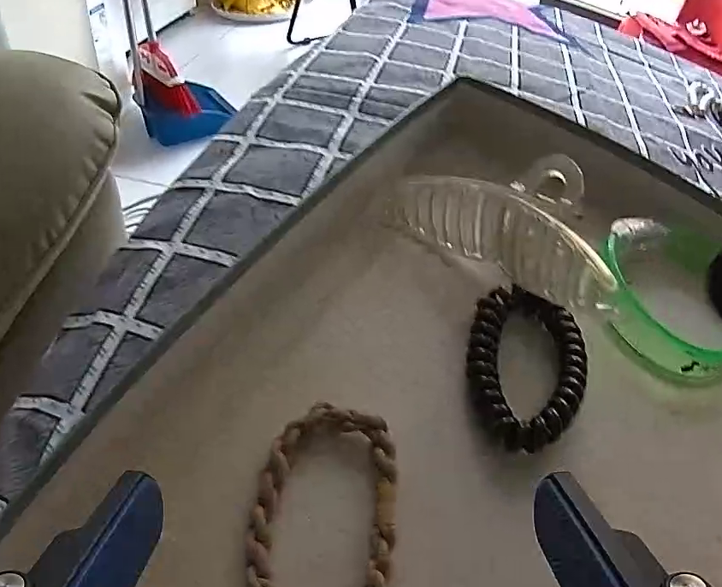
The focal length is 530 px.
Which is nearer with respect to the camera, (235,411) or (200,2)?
(235,411)

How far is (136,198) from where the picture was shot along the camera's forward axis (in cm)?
106.1

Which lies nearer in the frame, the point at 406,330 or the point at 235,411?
the point at 235,411

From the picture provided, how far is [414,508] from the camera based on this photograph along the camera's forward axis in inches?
5.41

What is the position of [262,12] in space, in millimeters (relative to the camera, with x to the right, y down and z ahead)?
(-350, -1030, 1710)

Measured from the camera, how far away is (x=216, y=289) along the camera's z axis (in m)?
0.15

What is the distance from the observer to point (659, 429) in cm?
16.0

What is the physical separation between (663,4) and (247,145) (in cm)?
220.4

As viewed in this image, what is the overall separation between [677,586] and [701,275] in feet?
0.62

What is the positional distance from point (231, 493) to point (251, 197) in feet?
0.42

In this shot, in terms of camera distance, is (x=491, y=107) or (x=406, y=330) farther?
(x=491, y=107)

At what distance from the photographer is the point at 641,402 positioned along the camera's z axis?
6.53 inches

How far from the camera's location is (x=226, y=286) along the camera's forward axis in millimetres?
149

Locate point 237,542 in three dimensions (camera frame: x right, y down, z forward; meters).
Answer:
(-0.033, 0.065, 0.126)

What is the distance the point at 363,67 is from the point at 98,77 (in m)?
0.27

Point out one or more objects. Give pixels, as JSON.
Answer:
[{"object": "green bangle", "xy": [667, 340]}, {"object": "tan braided band", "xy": [321, 519]}, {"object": "black spiral hair tie", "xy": [526, 370]}]

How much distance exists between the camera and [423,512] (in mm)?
137

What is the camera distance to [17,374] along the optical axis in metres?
0.37
